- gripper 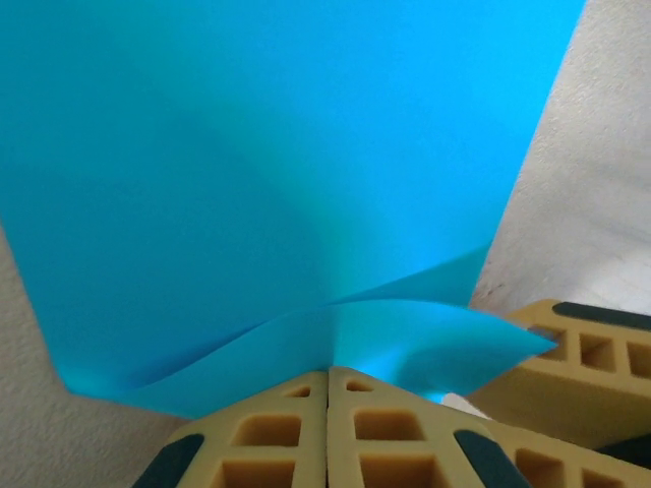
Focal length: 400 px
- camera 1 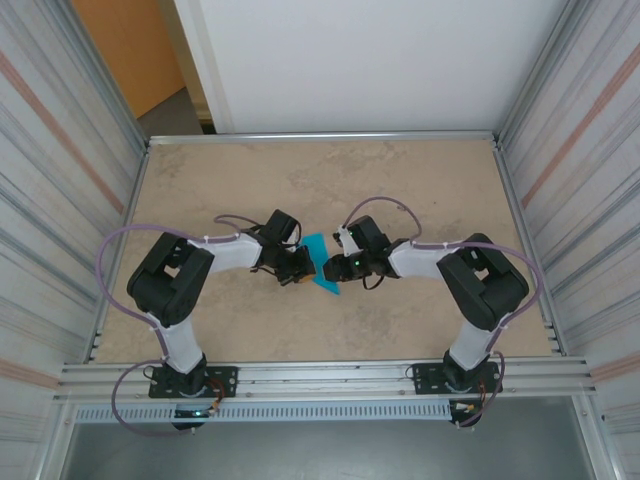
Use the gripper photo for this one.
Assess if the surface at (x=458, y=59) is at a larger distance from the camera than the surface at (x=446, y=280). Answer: no
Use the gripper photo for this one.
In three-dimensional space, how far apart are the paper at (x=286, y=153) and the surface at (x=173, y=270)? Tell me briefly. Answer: Estimated: 24 mm.
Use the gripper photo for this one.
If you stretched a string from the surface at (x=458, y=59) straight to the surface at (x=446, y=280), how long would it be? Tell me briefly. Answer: Best guess: 56 mm.
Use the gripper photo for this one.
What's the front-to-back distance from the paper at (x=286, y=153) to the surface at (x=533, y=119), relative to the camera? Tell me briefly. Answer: Something like 32 mm.
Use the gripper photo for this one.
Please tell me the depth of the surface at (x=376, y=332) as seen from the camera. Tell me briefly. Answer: 95 mm from the camera.
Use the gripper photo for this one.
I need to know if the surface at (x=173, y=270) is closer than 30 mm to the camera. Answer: no
